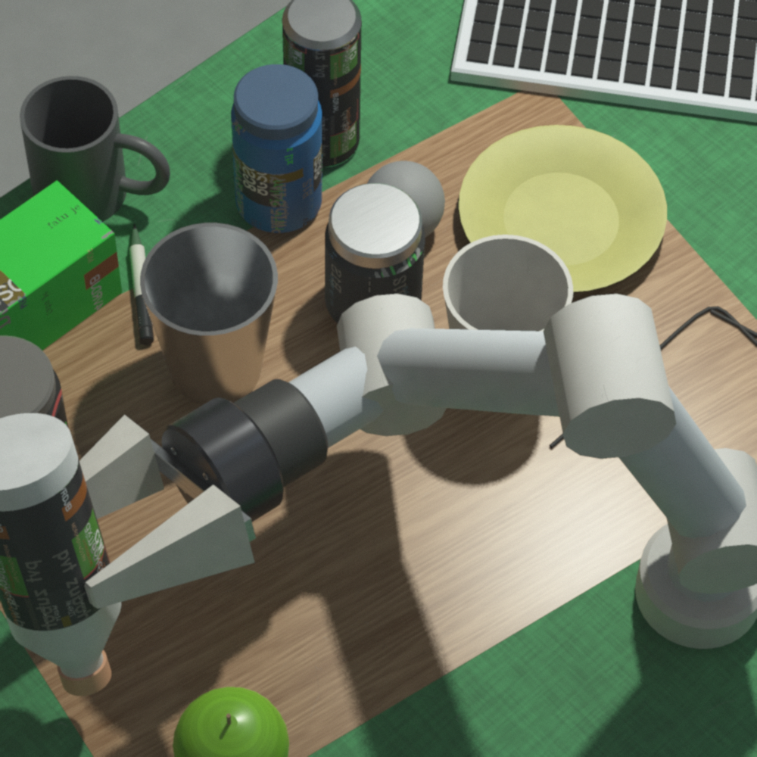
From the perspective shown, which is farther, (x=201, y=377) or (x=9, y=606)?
(x=201, y=377)

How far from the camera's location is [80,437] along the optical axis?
1.54 m

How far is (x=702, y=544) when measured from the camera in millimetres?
1372

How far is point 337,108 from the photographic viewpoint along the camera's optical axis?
1611 millimetres

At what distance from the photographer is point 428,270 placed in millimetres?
1620

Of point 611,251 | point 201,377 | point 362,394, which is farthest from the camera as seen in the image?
point 611,251

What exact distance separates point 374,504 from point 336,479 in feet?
0.10

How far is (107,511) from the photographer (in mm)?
1410

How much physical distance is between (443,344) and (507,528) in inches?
7.44

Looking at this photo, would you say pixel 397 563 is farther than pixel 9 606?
Yes

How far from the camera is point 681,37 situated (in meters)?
1.72

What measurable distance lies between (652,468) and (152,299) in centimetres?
37.6

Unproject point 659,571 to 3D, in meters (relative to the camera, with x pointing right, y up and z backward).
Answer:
(0.174, -0.120, -1.457)

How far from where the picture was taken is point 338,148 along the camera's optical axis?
1.65 m

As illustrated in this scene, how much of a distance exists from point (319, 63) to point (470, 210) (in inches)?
5.99

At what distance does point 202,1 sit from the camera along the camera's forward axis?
9.518 ft

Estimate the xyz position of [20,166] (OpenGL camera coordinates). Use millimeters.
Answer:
(-419, 248, -2758)
